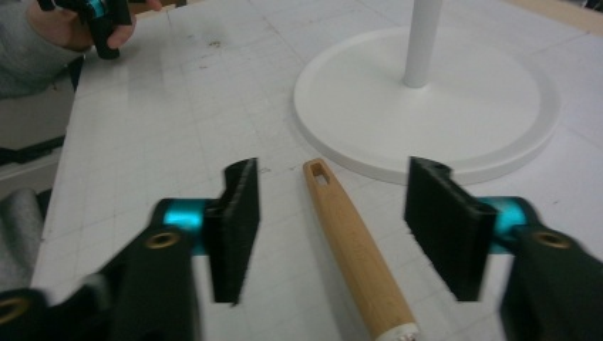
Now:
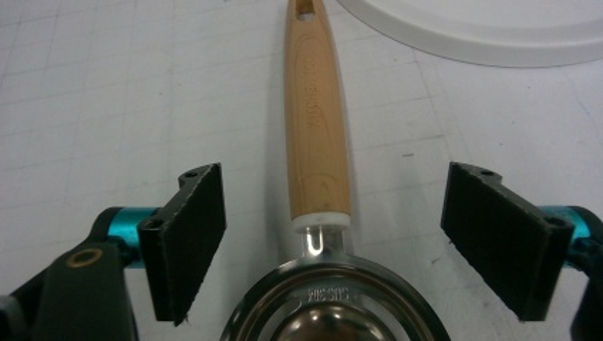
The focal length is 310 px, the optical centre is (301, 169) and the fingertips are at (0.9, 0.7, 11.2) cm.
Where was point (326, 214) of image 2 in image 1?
[401, 327]
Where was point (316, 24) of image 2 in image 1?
[333, 185]
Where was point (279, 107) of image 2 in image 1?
[322, 250]
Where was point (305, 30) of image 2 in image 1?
[328, 191]
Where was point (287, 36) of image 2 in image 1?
[314, 195]
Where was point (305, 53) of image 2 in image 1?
[335, 208]
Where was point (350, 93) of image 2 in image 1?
[370, 227]
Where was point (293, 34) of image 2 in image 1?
[320, 195]
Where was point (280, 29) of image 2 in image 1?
[303, 190]
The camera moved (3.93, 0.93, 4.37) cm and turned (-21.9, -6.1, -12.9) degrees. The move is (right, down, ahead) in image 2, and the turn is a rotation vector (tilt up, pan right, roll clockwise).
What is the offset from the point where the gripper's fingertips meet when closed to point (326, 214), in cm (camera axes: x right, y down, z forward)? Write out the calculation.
Match in image 1: (401, 327)
Lens distortion: small
Corrected for the turn = (401, 327) rotated by (21.9, 6.1, 12.9) degrees = (402, 220)
Disparity in x = 402 - 326 = 76 px
Pixels from centre = 402 - 301 = 101 px
Depth = (focal length * move right - pixels from centre * move ahead) / disparity = (310 * 3.93 - 101 * 4.37) / 76 = (1218.3 - 441.37) / 76 = 776.93 / 76 = 10.2 cm
Right of the camera = (x - centre x) * depth / focal length = (326 - 301) * 10.2 / 310 = 0.8 cm
Down from the camera = (y - centre y) * depth / focal length = (214 - 169) * 10.2 / 310 = 1.5 cm
Offset = (right, down, depth) - fingertips = (0.8, 1.5, 10.2) - (0.9, 0.7, 11.2) = (-0.1, 0.8, -1.0) cm
Between the fingers? yes
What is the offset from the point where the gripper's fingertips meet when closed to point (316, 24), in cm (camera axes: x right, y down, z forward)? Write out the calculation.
Match in image 1: (333, 185)
Lens distortion: small
Corrected for the turn = (333, 185) rotated by (21.9, 6.1, 12.9) degrees = (379, 74)
Disparity in x = 379 - 316 = 63 px
Pixels from centre = 379 - 301 = 78 px
Depth = (focal length * move right - pixels from centre * move ahead) / disparity = (310 * 3.93 - 78 * 4.37) / 63 = (1218.3 - 340.86) / 63 = 877.44 / 63 = 13.9 cm
Right of the camera = (x - centre x) * depth / focal length = (316 - 301) * 13.9 / 310 = 0.7 cm
Down from the camera = (y - centre y) * depth / focal length = (24 - 169) * 13.9 / 310 = -6.5 cm
Offset = (right, down, depth) - fingertips = (0.7, -6.5, 13.9) - (0.9, 0.7, 11.2) = (-0.2, -7.2, 2.7) cm
Between the fingers? no
